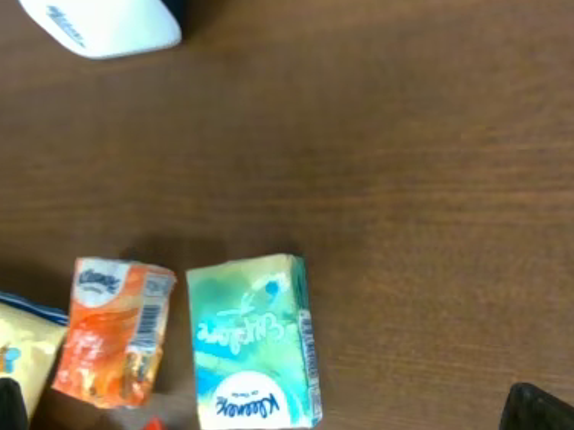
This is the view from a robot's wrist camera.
(1) Compared with the jaws, is the snack bag seen at (121, 290) on the left or the right?
Solution: Left.
(2) Are the gripper fingertips closer than 8.8 cm to the packet seen at (257, 380)?
Solution: No.
(3) Quick check: fingertips to the snack bag seen at (121, 290), along the approach axis, how far (centimetres)?
Solution: Approx. 13.8 cm.
